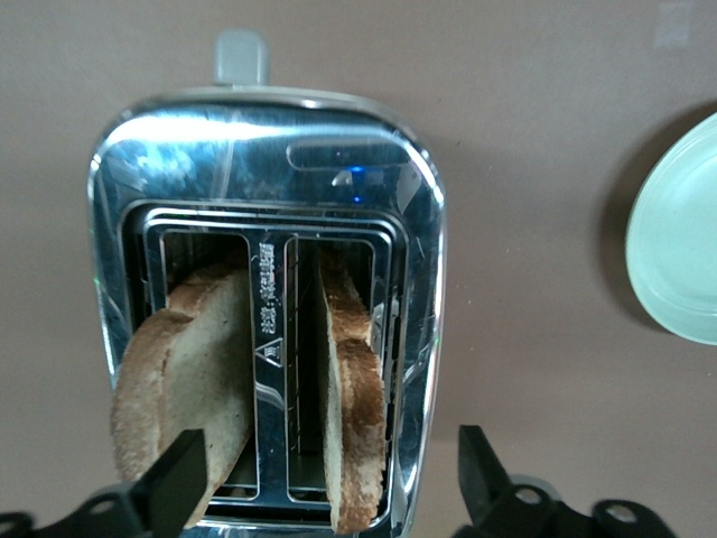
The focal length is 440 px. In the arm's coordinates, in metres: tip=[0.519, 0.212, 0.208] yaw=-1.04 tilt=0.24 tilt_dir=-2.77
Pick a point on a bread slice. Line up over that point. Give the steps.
Bread slice: at (185, 374)
Going straight down, the gripper lands at: (334, 438)
Offset right in the image ≈ -0.059 m
Offset up in the image ≈ 0.020 m
Image right, in the arm's axes = (cos(yaw), sin(yaw)) = (cos(-1.04), sin(-1.04)) = (0.506, -0.862)
Image up, in the arm's axes = (-sin(yaw), cos(yaw)) = (0.862, 0.506)
Move = offset right × image right + offset up × image up = -0.059 × (0.506, -0.862) + 0.020 × (0.862, 0.506) = (-0.013, 0.061) m
Goal = tip + move = (0.519, 0.212) + (-0.013, 0.061) = (0.506, 0.273) m
Distance to move = √((-0.013)² + 0.061²) = 0.062 m
Lined up to begin with (within 0.02 m)? 0.062 ≥ 0.02, so no
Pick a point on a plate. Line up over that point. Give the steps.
Plate: at (670, 247)
Going straight down, the gripper lands at: (334, 438)
Offset right in the image ≈ 0.255 m
Offset up in the image ≈ 0.015 m
Image right, in the arm's axes = (cos(yaw), sin(yaw)) = (cos(-1.04), sin(-1.04)) = (0.506, -0.862)
Image up, in the arm's axes = (-sin(yaw), cos(yaw)) = (0.862, 0.506)
Move = offset right × image right + offset up × image up = 0.255 × (0.506, -0.862) + 0.015 × (0.862, 0.506) = (0.142, -0.212) m
Goal = tip + move = (0.519, 0.212) + (0.142, -0.212) = (0.661, 0.000) m
Distance to move = √(0.142² + (-0.212)²) = 0.255 m
Lined up to begin with (within 0.02 m)? 0.255 ≥ 0.02, so no
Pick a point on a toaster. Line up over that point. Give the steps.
Toaster: at (270, 173)
Going straight down, the gripper lands at: (334, 438)
Offset right in the image ≈ -0.025 m
Offset up in the image ≈ 0.094 m
Image right, in the arm's axes = (cos(yaw), sin(yaw)) = (cos(-1.04), sin(-1.04)) = (0.506, -0.862)
Image up, in the arm's axes = (-sin(yaw), cos(yaw)) = (0.862, 0.506)
Move = offset right × image right + offset up × image up = -0.025 × (0.506, -0.862) + 0.094 × (0.862, 0.506) = (0.068, 0.069) m
Goal = tip + move = (0.519, 0.212) + (0.068, 0.069) = (0.587, 0.281) m
Distance to move = √(0.068² + 0.069²) = 0.097 m
Lined up to begin with (within 0.02 m)? 0.097 ≥ 0.02, so no
